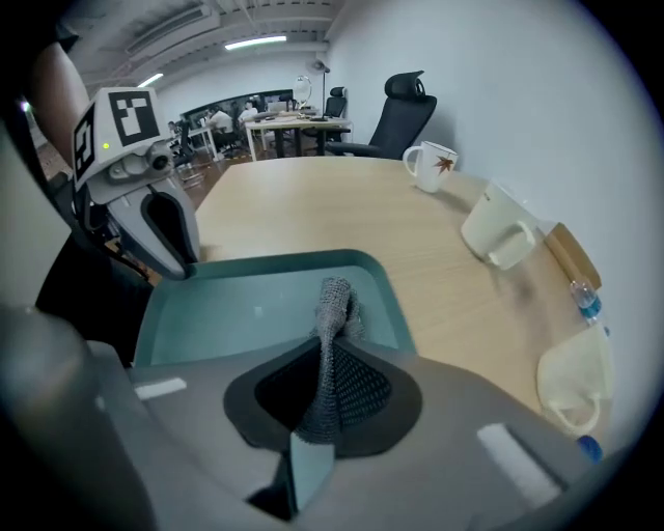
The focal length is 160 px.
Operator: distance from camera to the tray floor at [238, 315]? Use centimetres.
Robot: The depth is 12.5 cm.
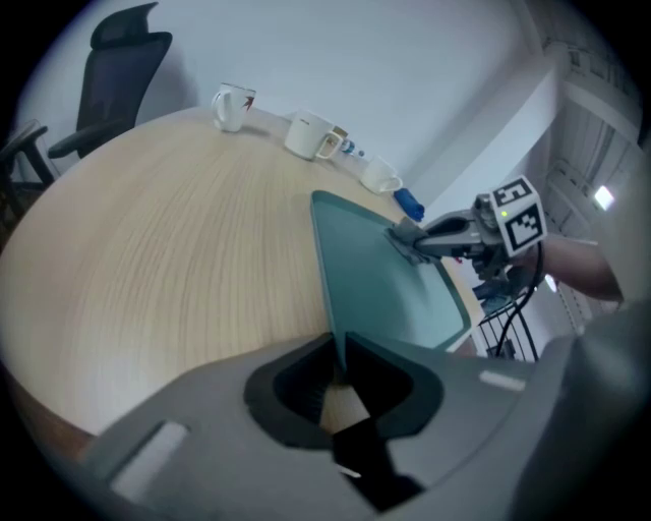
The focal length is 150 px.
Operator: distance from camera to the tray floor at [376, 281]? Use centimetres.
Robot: The depth is 17.7 cm.
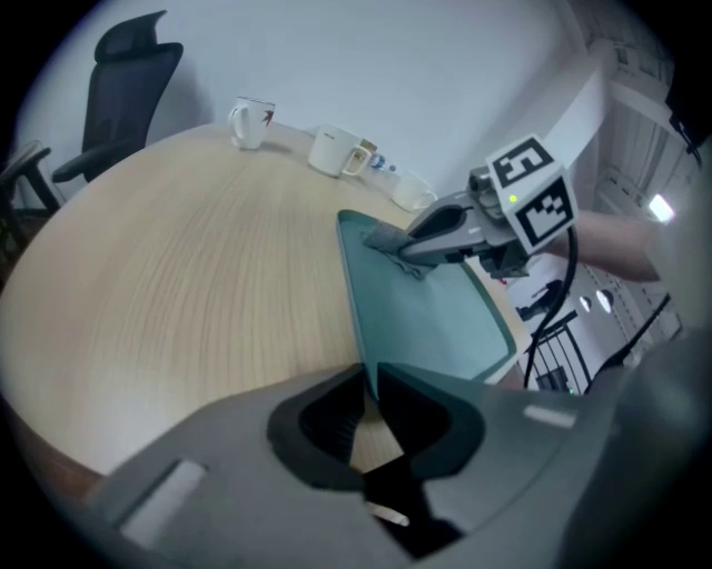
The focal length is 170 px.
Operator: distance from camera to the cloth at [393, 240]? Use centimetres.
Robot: The depth is 20.1 cm.
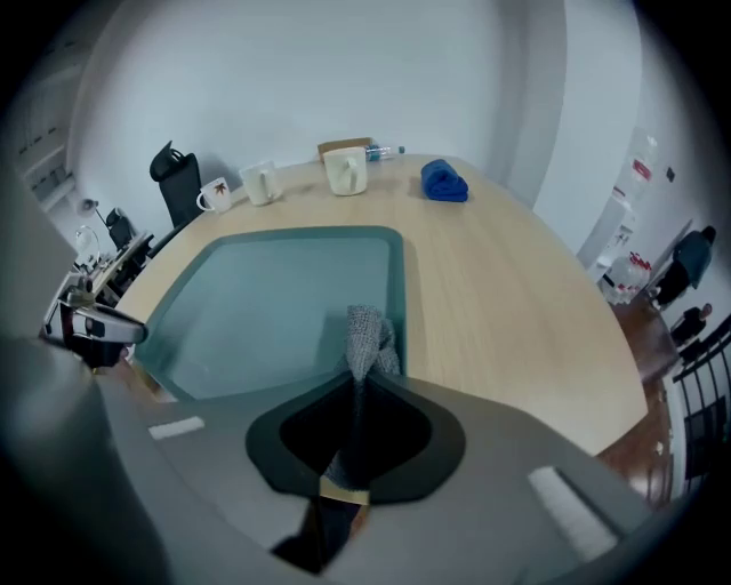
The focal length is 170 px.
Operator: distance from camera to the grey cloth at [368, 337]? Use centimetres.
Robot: The depth is 11.2 cm.
